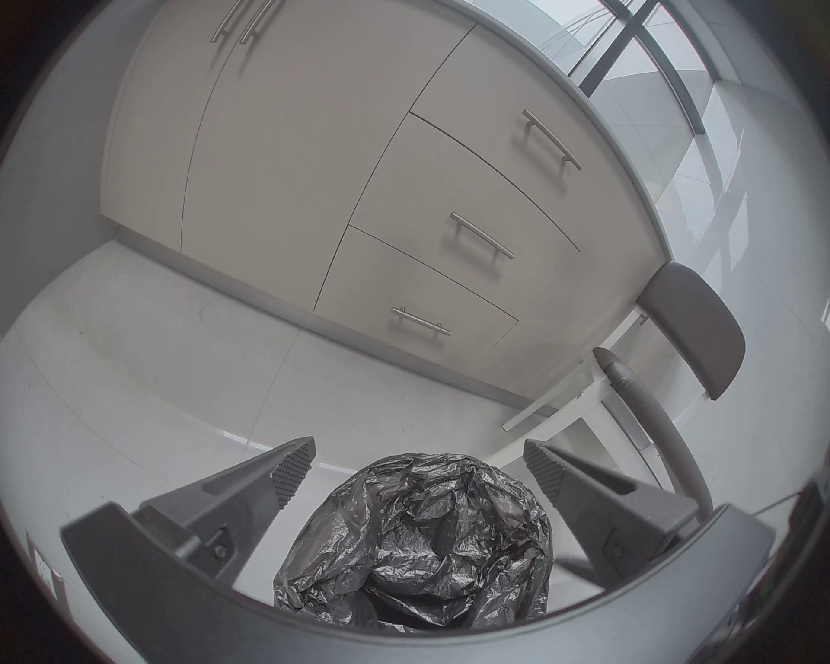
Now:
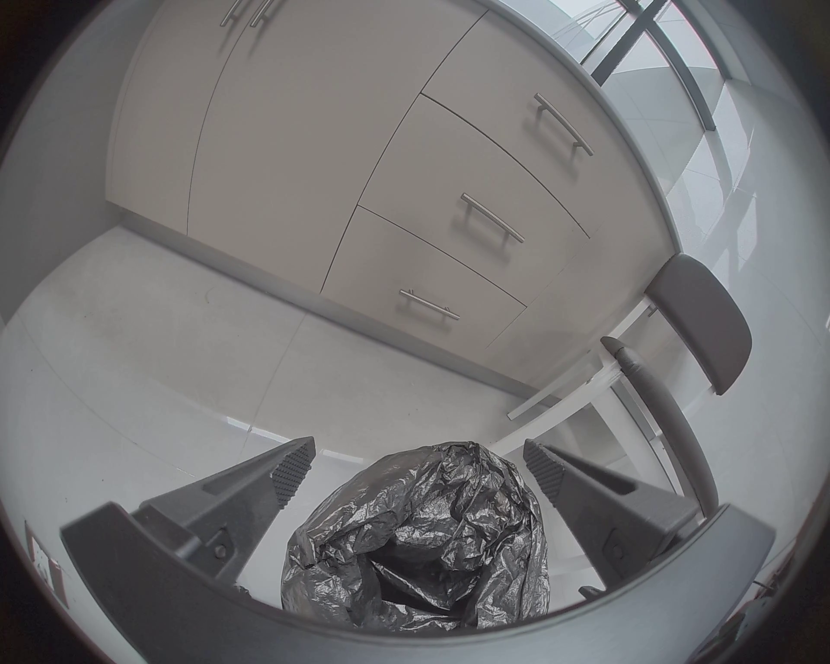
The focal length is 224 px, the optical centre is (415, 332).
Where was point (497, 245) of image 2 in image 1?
[488, 262]
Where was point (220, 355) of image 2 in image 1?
[214, 374]
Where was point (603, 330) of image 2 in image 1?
[595, 341]
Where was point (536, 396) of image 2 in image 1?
[531, 407]
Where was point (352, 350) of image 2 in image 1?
[345, 366]
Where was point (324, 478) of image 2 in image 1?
[320, 495]
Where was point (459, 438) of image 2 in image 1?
[453, 450]
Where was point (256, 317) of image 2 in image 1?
[250, 335]
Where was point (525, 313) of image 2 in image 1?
[516, 327]
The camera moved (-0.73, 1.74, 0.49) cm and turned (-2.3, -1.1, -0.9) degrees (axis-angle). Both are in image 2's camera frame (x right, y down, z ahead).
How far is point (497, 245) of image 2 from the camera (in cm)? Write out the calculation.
In image 1: (488, 262)
Lens distortion: small
Corrected for the turn = (488, 262) rotated by (2.3, 1.1, 0.9) degrees = (495, 253)
Shift in y = 253 − 245 = 8 px, too small to triangulate
Depth by eye ≈ 42.2 cm
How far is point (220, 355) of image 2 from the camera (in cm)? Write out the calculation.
In image 1: (214, 374)
Lens distortion: too large to triangulate
Depth by eye ≈ 36.5 cm
